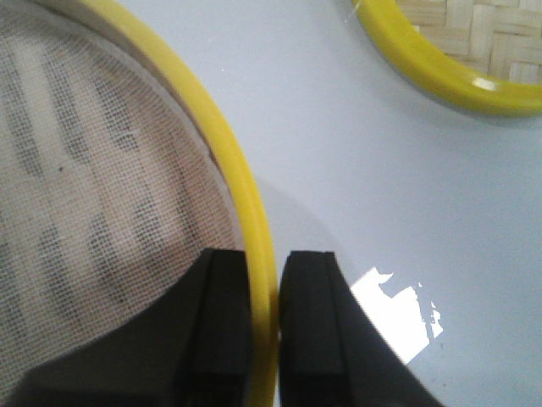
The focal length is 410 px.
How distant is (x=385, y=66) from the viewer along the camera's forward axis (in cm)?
26.5

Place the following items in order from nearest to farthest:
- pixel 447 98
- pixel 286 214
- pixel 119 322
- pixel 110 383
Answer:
1. pixel 110 383
2. pixel 119 322
3. pixel 286 214
4. pixel 447 98

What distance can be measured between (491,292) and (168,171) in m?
0.207

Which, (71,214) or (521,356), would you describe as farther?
(521,356)

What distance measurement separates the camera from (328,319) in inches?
3.33

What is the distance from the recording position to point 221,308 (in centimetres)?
8.7

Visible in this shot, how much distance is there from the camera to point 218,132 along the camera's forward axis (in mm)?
106

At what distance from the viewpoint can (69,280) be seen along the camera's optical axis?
0.144 m

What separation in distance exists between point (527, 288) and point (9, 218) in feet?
0.892

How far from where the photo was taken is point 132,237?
0.145 m

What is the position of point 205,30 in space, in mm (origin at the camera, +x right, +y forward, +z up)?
(-40, 252, 93)

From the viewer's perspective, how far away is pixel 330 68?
0.260 meters

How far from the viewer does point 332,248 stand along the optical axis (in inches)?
9.43

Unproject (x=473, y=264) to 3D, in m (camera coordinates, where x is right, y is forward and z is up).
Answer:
(0.121, 0.250, -0.047)

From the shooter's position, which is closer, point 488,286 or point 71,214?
point 71,214

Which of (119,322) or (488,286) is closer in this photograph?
(119,322)

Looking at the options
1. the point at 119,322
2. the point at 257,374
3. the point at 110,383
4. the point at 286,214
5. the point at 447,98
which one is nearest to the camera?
the point at 110,383

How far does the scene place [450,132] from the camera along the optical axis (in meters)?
0.263

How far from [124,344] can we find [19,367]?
9.3 centimetres

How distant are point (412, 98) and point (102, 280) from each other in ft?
0.686

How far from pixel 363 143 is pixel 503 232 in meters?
0.101

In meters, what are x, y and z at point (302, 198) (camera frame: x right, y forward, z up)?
(0.018, 0.242, -0.008)

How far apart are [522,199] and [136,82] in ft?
0.784
